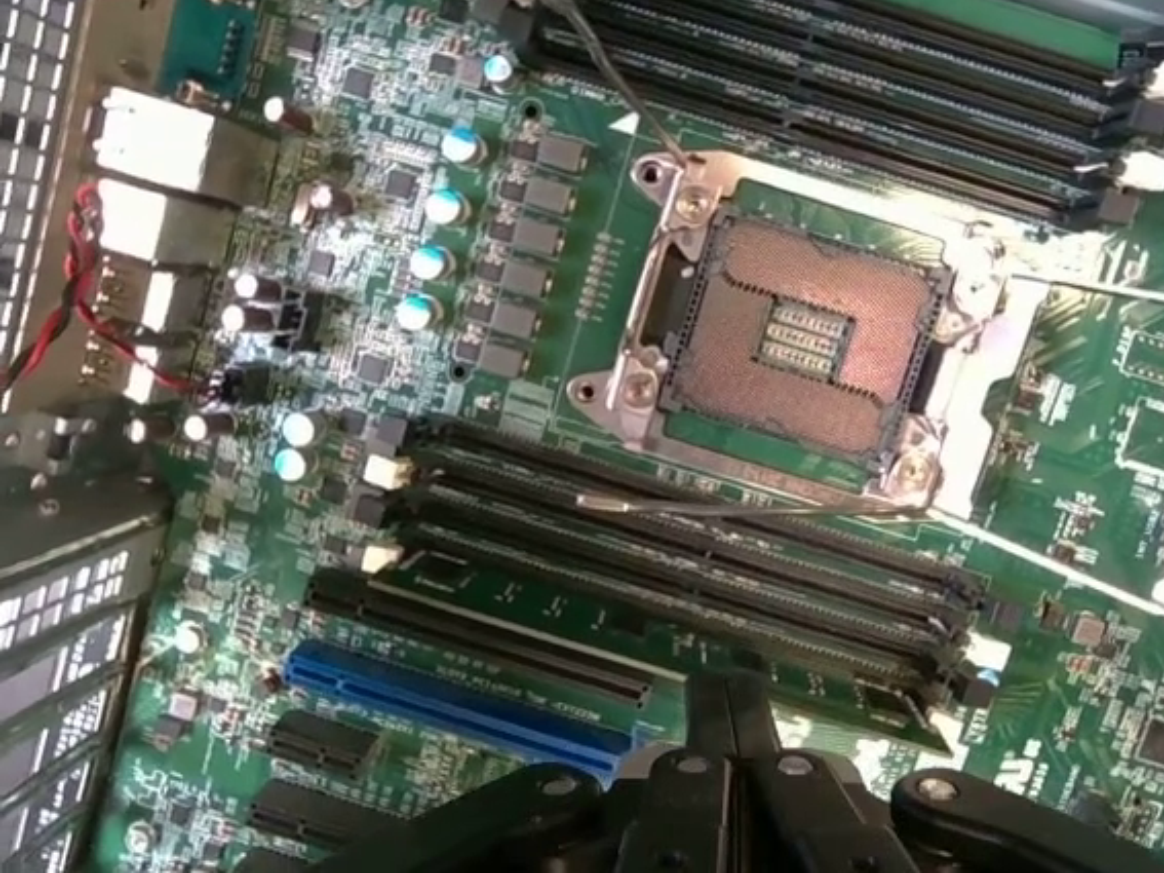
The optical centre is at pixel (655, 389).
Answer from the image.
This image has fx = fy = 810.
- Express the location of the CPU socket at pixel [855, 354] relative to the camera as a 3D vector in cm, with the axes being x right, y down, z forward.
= (4.9, -0.9, 19.9)
